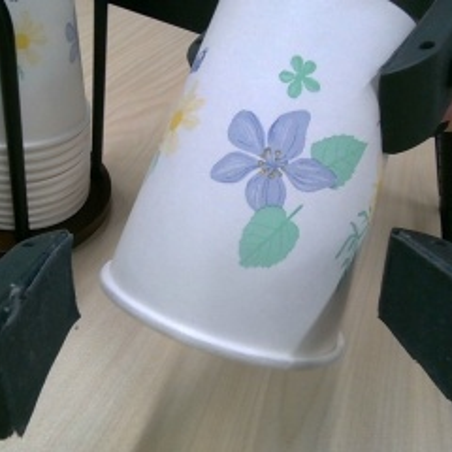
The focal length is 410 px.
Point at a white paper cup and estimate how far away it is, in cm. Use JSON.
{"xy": [247, 223], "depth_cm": 8.6}
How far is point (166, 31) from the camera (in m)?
0.50
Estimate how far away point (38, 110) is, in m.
0.17
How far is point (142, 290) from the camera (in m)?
0.09
